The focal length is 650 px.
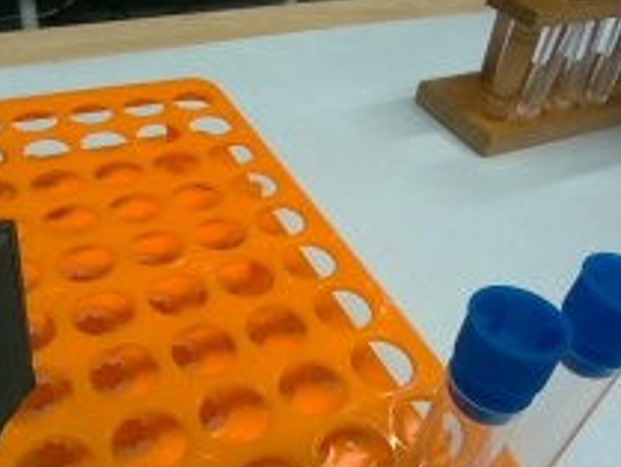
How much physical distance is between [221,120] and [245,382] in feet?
0.541

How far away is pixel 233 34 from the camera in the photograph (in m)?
0.511

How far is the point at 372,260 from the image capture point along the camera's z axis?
29.3 cm

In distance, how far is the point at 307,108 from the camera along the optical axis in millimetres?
392

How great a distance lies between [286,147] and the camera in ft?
1.168

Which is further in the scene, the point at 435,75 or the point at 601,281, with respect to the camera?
the point at 435,75

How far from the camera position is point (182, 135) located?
263 mm

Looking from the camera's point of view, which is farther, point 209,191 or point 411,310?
point 411,310

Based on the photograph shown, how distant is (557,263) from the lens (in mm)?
308

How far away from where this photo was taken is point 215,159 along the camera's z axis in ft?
0.842

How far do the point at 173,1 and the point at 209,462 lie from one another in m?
2.132

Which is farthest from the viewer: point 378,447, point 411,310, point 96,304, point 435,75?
point 435,75

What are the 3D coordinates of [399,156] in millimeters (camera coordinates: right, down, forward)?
(49, -43, 364)

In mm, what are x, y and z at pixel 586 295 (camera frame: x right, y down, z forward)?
(47, 11, 112)

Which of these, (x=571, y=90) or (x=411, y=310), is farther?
(x=571, y=90)

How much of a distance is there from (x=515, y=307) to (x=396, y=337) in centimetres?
8.8

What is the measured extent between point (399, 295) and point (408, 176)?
91 mm

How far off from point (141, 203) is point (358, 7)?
1.381 feet

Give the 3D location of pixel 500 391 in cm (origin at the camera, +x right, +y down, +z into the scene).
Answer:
(3.0, 2.5, 10.3)

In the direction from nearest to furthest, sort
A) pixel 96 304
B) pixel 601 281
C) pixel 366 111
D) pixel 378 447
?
pixel 601 281, pixel 378 447, pixel 96 304, pixel 366 111

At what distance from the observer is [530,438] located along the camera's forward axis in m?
0.132

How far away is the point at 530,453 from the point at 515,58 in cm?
26.9

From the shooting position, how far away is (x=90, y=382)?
0.166 m
